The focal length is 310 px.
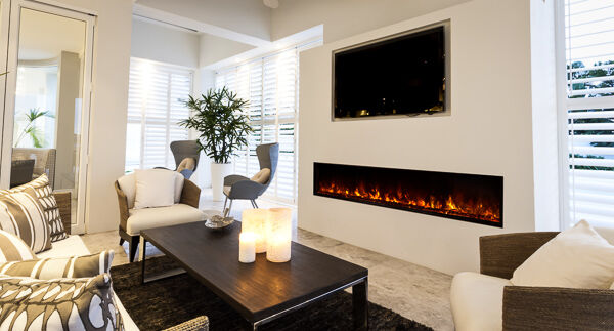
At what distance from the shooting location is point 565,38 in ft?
8.45

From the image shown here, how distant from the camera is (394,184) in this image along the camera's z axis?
3102 millimetres

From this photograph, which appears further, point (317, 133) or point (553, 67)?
point (317, 133)

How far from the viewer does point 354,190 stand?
3477 millimetres

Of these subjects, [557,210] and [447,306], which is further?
[557,210]

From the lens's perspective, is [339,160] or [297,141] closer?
[339,160]

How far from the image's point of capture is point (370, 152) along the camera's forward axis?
3219 millimetres

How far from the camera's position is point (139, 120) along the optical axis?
665 cm

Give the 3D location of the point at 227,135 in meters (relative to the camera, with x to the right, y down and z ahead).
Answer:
(-1.47, -0.55, 5.77)

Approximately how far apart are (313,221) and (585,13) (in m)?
3.16

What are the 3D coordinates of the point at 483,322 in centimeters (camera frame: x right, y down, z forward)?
(65, 58, 114)

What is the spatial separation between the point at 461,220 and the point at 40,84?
4.48m

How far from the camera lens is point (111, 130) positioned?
378cm

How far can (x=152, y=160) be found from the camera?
22.4 ft

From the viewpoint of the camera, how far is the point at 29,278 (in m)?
0.66

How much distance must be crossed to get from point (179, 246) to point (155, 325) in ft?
1.45

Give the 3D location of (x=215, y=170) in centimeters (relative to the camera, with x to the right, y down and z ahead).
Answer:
(-172, 10, 583)

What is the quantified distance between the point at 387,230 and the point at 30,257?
2.66 meters

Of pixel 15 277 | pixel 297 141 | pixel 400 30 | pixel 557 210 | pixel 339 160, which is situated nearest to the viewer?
pixel 15 277

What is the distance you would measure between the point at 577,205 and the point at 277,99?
4.53 meters

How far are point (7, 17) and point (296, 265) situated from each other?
3960 millimetres

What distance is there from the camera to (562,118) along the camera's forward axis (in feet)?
8.48

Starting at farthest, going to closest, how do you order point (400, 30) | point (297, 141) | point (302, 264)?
point (297, 141) > point (400, 30) > point (302, 264)
